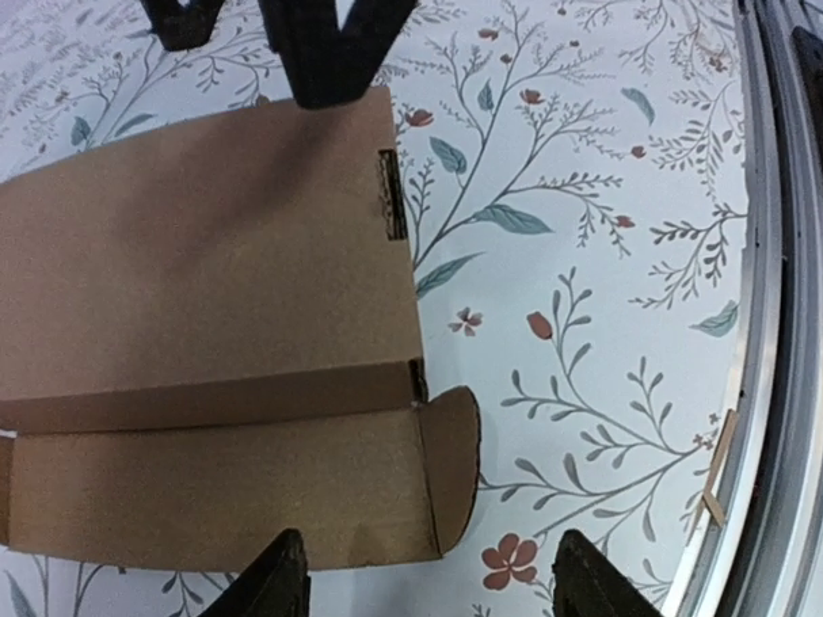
Is the box near 212,387 right of the gripper or left of it? Left.
If we only count the gripper's forward direction, how far is the box near 212,387 from the fingertips? 2.2 cm.
gripper cam: up or down to line up with the box near 212,387? Up.
